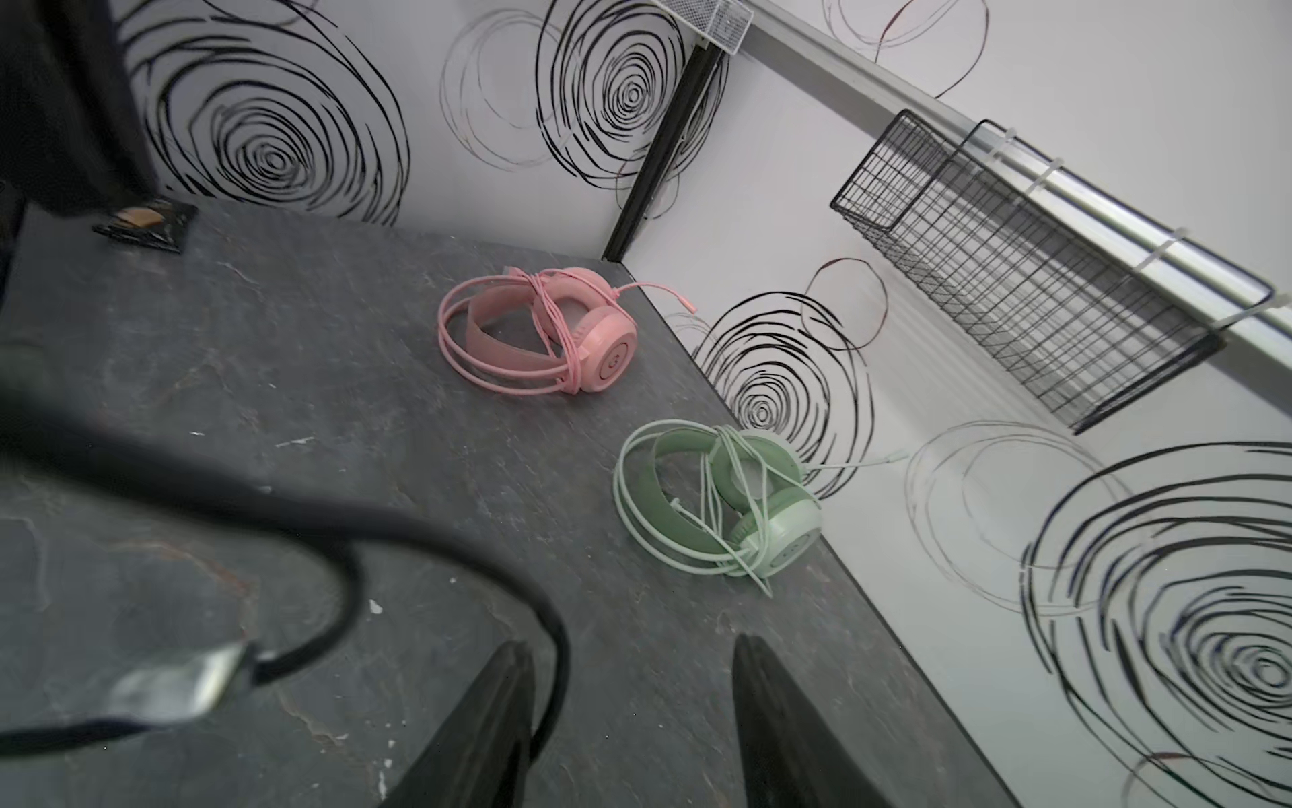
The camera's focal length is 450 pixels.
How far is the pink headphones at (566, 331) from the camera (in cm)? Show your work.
True size ≈ 15.1 cm
Edges: (566, 268), (566, 392)
Apparent size = 392 - 268 = 124 px
Depth = focal length * true size / apparent size = 450 * 15.1 / 124 = 54.8 cm
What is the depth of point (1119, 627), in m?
0.438
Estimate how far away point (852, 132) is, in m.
0.600
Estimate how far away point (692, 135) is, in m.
0.805
